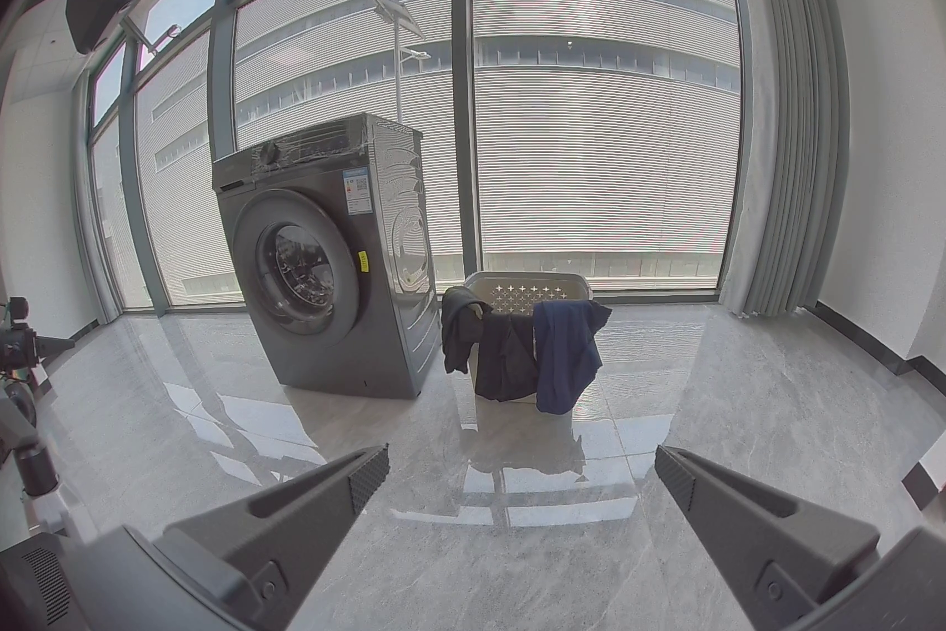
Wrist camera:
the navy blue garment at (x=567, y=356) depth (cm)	71.2
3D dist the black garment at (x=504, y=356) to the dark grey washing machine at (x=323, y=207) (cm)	60.8
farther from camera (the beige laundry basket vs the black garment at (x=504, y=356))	beige laundry basket
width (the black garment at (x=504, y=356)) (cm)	15.5
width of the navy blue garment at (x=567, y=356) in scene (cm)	16.1
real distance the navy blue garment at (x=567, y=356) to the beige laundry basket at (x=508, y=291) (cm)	36.8
